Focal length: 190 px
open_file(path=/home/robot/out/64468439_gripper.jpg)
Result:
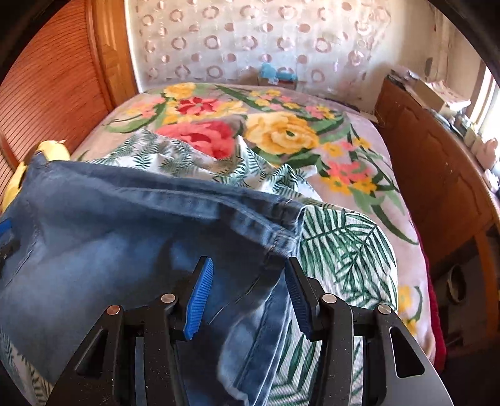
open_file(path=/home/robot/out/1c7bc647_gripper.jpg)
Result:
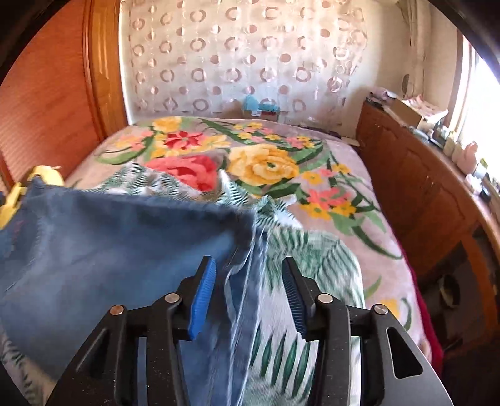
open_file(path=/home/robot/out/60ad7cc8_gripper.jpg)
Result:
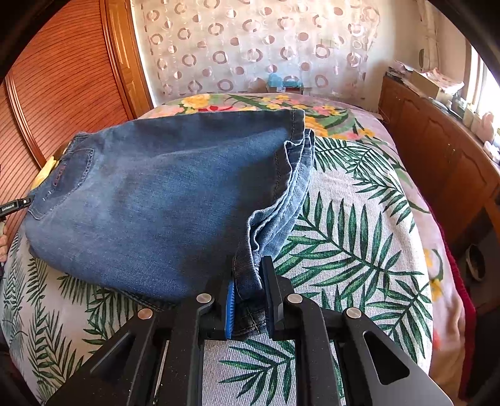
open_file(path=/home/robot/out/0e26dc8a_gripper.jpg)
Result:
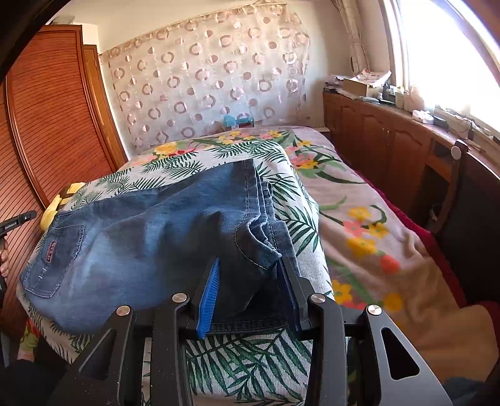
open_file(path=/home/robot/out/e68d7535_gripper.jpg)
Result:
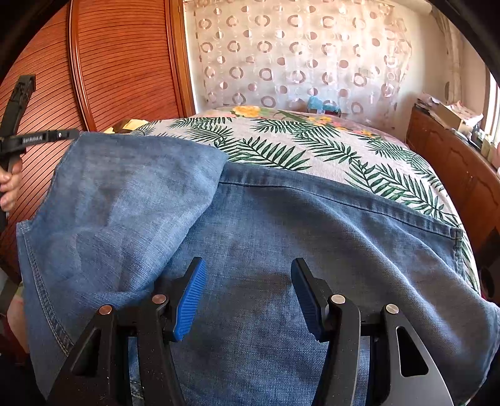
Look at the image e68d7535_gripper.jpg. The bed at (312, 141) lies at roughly 11.9 inches from the camera.
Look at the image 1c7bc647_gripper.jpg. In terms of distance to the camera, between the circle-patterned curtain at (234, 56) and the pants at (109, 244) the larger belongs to the circle-patterned curtain.
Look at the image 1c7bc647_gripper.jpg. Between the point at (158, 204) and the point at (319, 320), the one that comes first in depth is the point at (319, 320).
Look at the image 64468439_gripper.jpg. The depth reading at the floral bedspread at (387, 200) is 19.9 inches.
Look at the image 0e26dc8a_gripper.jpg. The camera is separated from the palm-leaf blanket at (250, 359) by 4.6 inches.
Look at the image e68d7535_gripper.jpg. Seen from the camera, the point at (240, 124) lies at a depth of 14.4 inches.
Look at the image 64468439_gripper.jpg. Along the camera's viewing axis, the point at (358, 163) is 23.7 inches out.
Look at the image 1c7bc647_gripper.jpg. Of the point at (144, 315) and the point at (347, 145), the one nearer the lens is the point at (144, 315).
